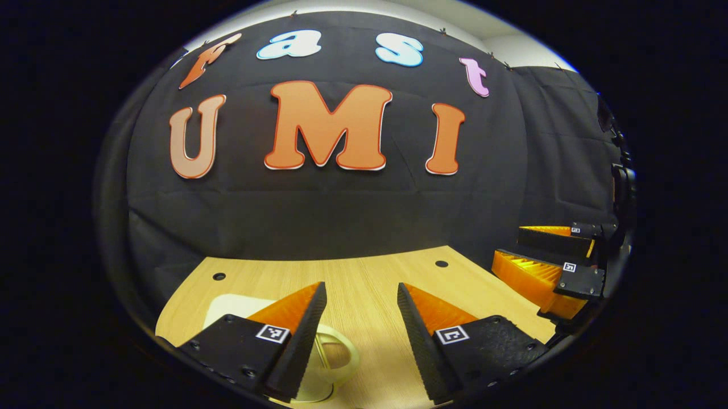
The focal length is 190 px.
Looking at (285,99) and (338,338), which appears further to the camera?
(285,99)

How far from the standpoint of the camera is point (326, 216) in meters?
0.607

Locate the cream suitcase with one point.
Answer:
(236, 307)

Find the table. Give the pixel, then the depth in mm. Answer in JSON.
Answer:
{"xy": [364, 278], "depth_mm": 608}

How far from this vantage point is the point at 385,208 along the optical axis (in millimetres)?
648

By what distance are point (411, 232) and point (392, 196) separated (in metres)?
0.202

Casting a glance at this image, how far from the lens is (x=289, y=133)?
1.518ft

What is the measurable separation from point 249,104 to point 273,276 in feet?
2.208

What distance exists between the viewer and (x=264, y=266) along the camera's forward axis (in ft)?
2.023

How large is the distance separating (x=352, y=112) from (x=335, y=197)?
0.315 meters

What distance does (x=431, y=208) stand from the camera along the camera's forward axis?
70.3 centimetres

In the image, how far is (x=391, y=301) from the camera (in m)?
0.483

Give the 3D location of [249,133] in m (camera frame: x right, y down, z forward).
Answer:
(-0.347, -0.257, 0.429)

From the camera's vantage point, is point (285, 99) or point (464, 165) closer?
point (285, 99)

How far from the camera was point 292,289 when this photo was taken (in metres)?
0.520

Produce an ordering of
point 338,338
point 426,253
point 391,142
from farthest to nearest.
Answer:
point 426,253, point 391,142, point 338,338

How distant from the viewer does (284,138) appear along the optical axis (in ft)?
1.524

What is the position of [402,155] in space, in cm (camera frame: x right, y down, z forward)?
(13.3, -20.5, 59.2)

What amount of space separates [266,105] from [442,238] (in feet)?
3.010
